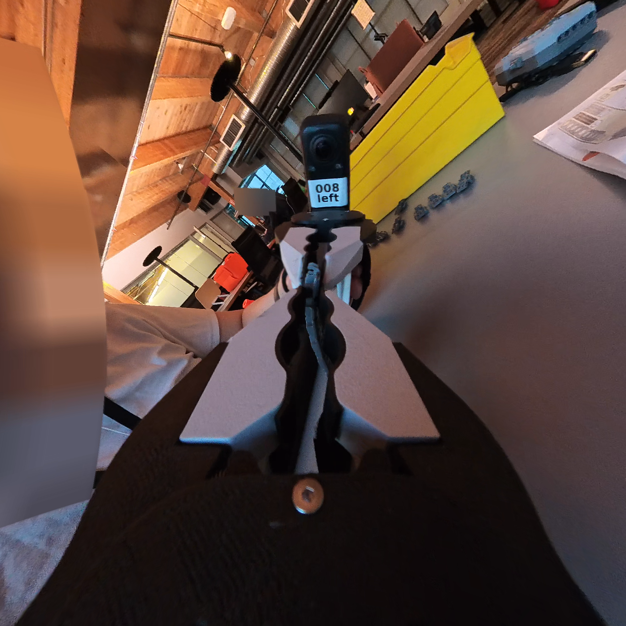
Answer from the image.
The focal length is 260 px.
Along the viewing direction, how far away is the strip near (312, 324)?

144 millimeters

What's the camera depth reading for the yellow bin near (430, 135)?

372 millimeters

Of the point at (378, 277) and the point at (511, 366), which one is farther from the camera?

the point at (378, 277)

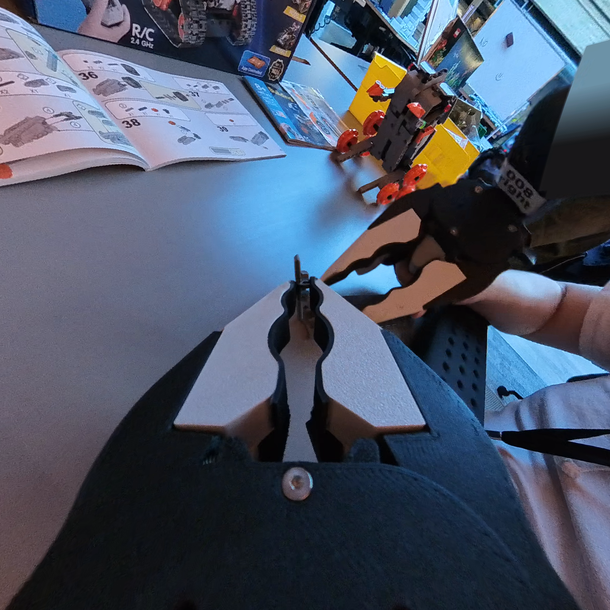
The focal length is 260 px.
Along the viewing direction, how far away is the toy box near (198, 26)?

288 millimeters

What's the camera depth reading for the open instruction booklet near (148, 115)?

222 millimeters

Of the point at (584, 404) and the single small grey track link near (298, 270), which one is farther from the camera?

the point at (584, 404)

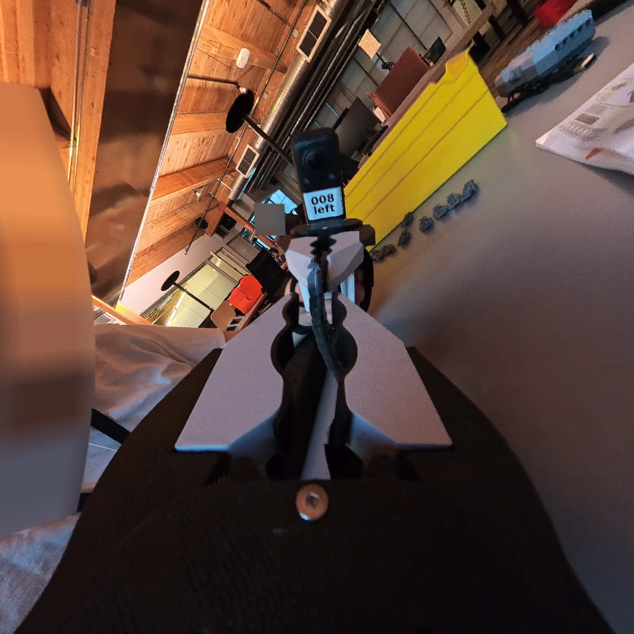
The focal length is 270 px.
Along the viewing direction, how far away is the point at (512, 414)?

126 millimeters

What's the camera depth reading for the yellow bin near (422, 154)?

385 millimeters

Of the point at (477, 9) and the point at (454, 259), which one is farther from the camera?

the point at (477, 9)

